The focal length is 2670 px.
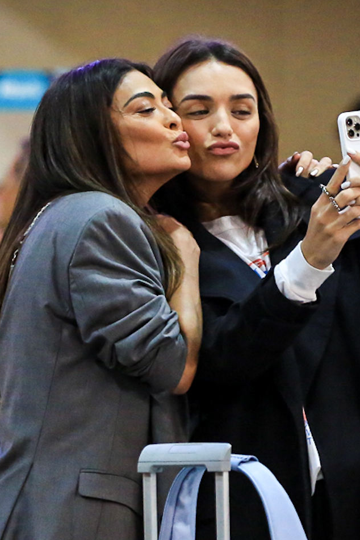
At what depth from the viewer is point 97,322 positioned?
14.7 feet

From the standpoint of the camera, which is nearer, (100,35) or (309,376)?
(309,376)

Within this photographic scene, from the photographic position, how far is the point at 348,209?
4.39 meters

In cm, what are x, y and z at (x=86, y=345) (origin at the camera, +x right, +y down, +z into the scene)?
(-16, 13, 461)

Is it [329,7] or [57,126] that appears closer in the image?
[57,126]

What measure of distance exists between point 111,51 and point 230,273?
13189mm

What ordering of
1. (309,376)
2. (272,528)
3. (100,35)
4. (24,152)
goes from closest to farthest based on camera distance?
(272,528), (309,376), (24,152), (100,35)

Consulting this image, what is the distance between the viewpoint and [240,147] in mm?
5015

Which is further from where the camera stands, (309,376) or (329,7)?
(329,7)

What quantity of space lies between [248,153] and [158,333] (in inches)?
29.2

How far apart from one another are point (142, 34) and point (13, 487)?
13609 millimetres

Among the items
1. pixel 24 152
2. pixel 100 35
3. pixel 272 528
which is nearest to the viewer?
pixel 272 528

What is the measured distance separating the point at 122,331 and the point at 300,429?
45 centimetres

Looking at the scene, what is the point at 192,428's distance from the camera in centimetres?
495

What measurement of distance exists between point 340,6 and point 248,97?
13.4 m

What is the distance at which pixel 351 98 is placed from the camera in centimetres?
1831

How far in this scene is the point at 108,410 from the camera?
4.58m

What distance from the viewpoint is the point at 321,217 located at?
14.4 ft

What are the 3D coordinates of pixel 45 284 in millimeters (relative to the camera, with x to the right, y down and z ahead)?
(-233, 25, 4619)

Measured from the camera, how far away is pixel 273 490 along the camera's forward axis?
4.16 meters

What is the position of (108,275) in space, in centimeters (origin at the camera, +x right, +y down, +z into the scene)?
(-12, 1, 451)

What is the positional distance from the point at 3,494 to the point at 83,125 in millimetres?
727

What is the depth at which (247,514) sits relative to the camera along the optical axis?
15.6 ft
